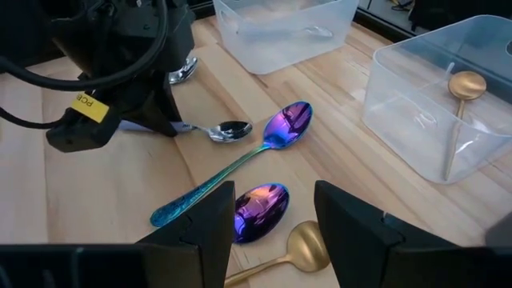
[request] What lateral offset separates the gold spoon at x=308, y=245 from the gripper's fingertips? Measure in centimetres. Use a full sentence.
[reply] The left/right gap between the gripper fingers and the gold spoon at x=308, y=245 measures 3.2 centimeters to the right.
[request] The gripper must shift which way to line up with the silver spoon at x=228, y=130, left or right? Use a full sentence.
[reply] To grasp the silver spoon at x=228, y=130, the jaws have to slide left.
[request] From the tips of the fingers, how far forward along the approach axis is the gold spoon at x=308, y=245? Measure in centimetres. Use a full sentence.
[reply] The along-axis distance from the fingertips to the gold spoon at x=308, y=245 works out to 6.7 centimeters.
[request] What is the up/down distance the TCP must travel in the tool frame to align with the gold spoon at x=308, y=245? Measure in centimetres. Use a full sentence.
[reply] In the wrist view, the vertical jog that puts the tool tip in line with the gold spoon at x=308, y=245 is 9.0 centimeters down.
[request] 35 centimeters forward along the gripper axis — would that still leave it short of the silver spoon at x=228, y=130? Return a boolean.
[reply] False
